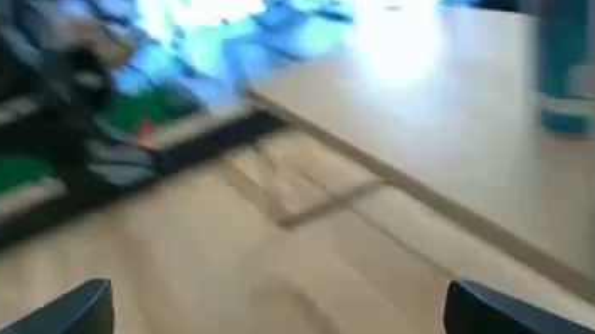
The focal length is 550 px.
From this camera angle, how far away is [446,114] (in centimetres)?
31.6

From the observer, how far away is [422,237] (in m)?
0.465

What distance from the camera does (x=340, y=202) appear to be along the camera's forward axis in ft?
1.793

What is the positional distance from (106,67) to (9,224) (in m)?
0.298

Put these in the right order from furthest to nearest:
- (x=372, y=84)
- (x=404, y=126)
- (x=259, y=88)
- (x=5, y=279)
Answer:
(x=5, y=279), (x=259, y=88), (x=372, y=84), (x=404, y=126)

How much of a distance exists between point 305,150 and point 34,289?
1.124 ft

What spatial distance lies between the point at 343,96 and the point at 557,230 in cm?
19.6

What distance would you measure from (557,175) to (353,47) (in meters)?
0.255

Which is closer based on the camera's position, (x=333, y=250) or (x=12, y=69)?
(x=12, y=69)

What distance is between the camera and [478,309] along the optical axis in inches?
3.84

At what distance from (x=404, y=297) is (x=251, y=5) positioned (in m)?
3.693

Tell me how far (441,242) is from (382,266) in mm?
52

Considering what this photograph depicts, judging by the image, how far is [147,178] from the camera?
0.674 m

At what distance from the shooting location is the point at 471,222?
0.231m

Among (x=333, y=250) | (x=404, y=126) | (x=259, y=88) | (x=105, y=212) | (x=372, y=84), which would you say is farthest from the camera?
(x=105, y=212)

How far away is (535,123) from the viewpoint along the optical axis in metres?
0.285

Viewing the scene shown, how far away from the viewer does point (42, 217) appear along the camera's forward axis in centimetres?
63.9

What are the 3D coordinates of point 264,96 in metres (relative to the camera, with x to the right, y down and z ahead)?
(-0.026, -0.052, 0.419)

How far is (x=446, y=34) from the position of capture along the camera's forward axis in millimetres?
438

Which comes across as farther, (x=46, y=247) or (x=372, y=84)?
(x=46, y=247)

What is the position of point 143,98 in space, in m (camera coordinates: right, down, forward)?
(-0.465, -0.207, 1.644)

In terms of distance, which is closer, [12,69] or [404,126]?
[404,126]

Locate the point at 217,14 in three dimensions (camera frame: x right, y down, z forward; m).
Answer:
(-0.560, -1.049, 3.870)
